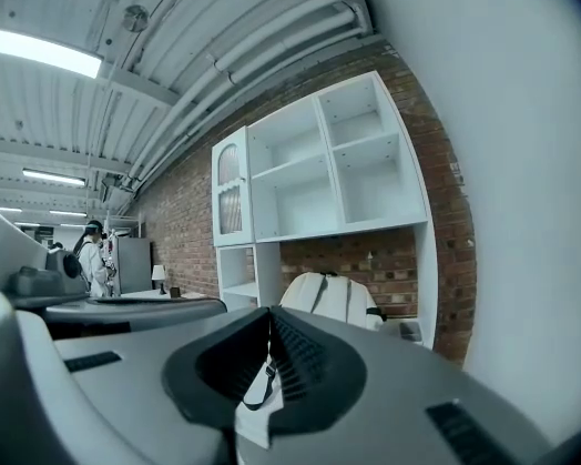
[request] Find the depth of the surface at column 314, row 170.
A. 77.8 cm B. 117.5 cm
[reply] A
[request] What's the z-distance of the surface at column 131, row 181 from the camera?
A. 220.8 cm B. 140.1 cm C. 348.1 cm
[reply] A
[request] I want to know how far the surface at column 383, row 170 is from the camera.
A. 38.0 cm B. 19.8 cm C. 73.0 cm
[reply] C
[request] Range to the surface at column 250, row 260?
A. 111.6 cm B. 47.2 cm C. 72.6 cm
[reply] A
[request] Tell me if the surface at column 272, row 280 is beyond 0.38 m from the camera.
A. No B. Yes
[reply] B
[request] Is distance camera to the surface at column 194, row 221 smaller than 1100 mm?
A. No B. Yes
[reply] A
